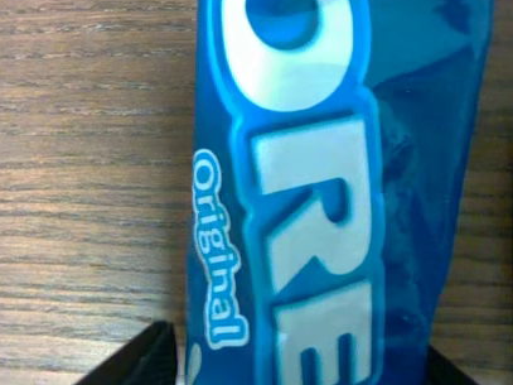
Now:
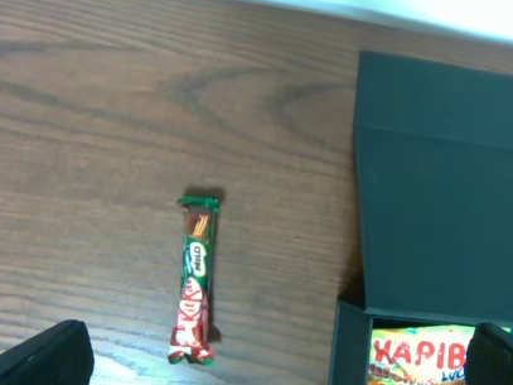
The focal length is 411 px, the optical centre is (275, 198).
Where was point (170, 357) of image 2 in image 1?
out of view
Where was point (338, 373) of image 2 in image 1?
out of view
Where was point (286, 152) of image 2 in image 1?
out of view
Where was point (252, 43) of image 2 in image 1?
out of view
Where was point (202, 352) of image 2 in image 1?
out of view
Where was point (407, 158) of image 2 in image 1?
out of view
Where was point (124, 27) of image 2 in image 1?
out of view
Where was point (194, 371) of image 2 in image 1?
out of view
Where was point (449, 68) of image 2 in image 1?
out of view
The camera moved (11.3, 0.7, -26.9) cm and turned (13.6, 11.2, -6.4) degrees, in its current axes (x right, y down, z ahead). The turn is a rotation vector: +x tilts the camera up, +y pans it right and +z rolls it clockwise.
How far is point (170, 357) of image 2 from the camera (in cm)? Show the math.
Same point in image 1: out of view, so can't triangulate
Depth ≈ 33.4 cm
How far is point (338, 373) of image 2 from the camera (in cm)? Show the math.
Same point in image 1: out of view, so can't triangulate
Depth ≈ 35.1 cm
